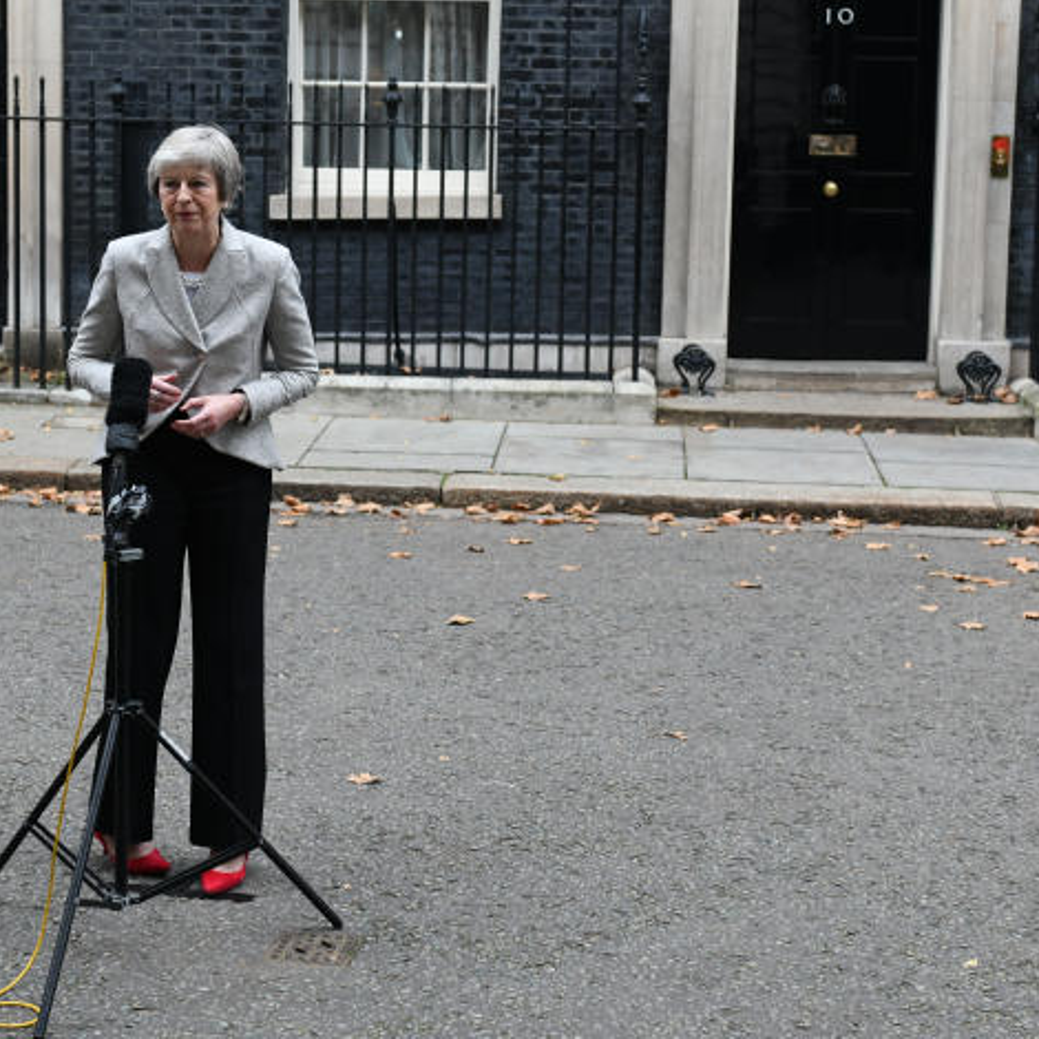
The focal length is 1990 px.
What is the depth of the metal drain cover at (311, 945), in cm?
425.0
